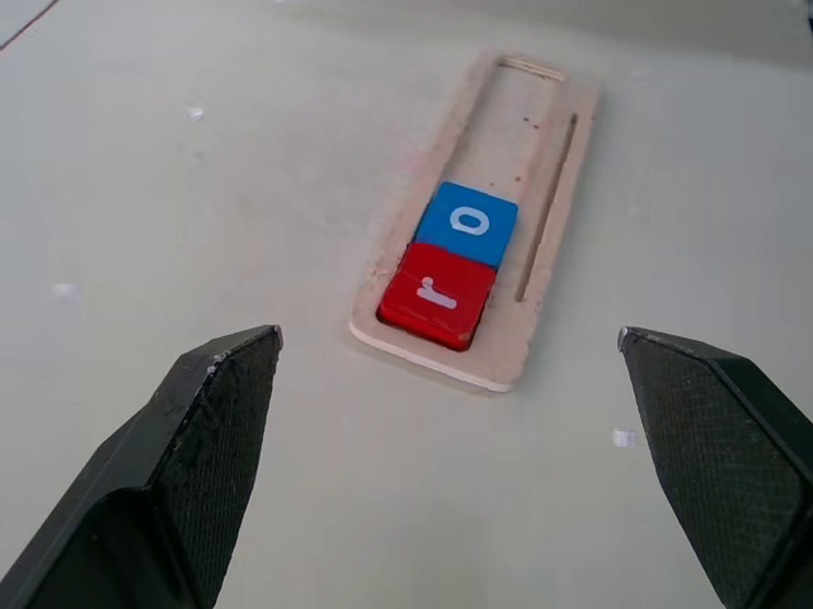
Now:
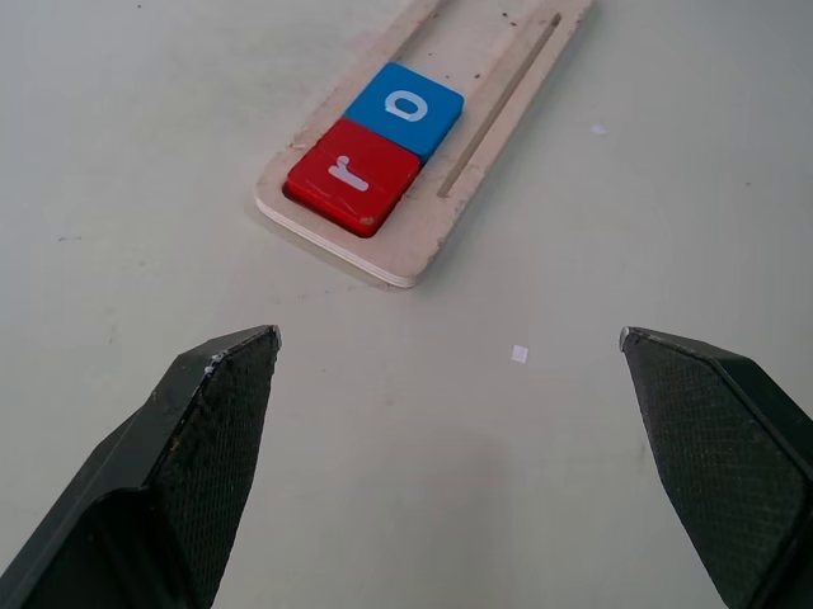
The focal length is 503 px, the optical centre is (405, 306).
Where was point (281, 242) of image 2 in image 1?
[382, 366]
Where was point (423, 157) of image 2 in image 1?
[496, 267]
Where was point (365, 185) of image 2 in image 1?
[453, 303]
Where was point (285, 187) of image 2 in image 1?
[378, 313]
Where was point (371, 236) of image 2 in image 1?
[467, 349]
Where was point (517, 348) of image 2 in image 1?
[617, 433]
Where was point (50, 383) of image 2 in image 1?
hidden
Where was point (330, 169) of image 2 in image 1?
[418, 291]
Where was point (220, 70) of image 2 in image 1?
[287, 207]
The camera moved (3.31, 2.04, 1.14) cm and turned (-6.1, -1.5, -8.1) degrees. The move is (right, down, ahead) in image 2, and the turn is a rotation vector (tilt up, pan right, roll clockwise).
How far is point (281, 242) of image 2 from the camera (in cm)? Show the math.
Same point in image 1: (382, 366)
Lens distortion: small
Without the rotation = (382, 366) rotated by (6.1, 1.5, 8.1) degrees = (391, 309)
Parallax in x = 391 - 281 = 110 px
Pixels from centre = 391 - 405 = -14 px
Depth = (focal length · move right - pixels from centre · move ahead) / parallax = (503 · 3.31 - (-14) · 1.14) / 110 = (1664.93 - (-15.96)) / 110 = 1680.89 / 110 = 15.3 cm
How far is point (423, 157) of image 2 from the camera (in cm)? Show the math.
Same point in image 1: (496, 267)
Lens distortion: small
Without the rotation = (496, 267) rotated by (6.1, 1.5, 8.1) degrees = (519, 227)
Parallax in x = 519 - 423 = 96 px
Pixels from centre = 519 - 405 = 114 px
Depth = (focal length · move right - pixels from centre · move ahead) / parallax = (503 · 3.31 - 114 · 1.14) / 96 = (1664.93 - 129.96) / 96 = 1534.97 / 96 = 16.0 cm
